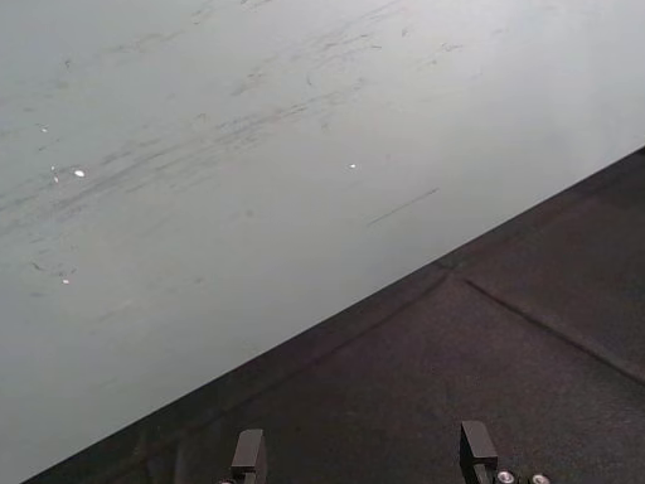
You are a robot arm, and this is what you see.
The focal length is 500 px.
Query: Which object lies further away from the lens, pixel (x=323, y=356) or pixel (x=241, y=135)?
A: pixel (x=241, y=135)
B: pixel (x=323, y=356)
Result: A
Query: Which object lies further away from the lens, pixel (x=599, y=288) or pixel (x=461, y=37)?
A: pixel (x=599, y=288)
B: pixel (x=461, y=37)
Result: B
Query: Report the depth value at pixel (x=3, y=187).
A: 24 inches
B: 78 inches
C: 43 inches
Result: A
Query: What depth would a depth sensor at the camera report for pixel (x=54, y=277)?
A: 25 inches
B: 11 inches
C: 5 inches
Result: A
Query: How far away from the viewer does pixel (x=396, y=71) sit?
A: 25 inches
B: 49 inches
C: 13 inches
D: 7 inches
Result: A
